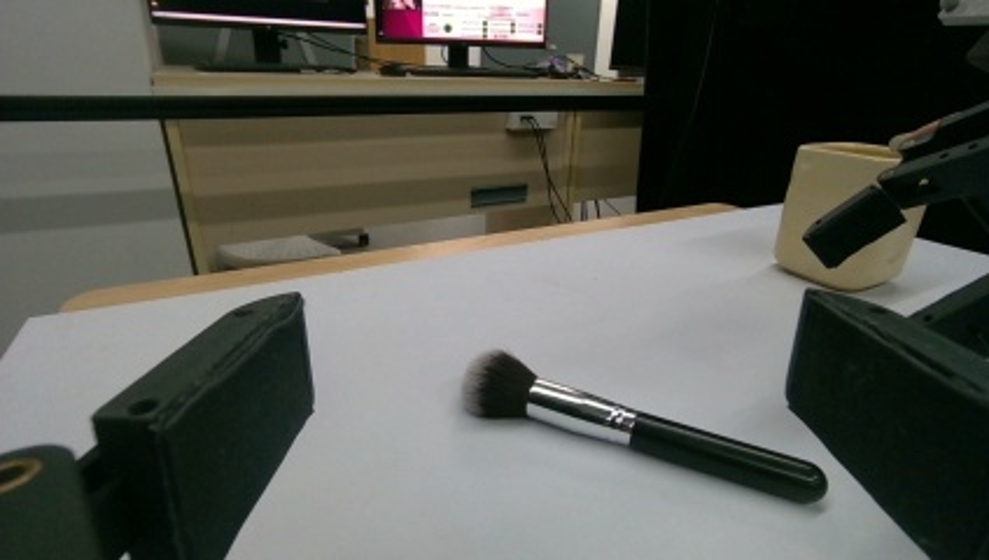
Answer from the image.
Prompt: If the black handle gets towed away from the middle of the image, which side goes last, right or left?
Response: left

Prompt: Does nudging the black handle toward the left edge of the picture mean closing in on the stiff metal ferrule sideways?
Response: yes

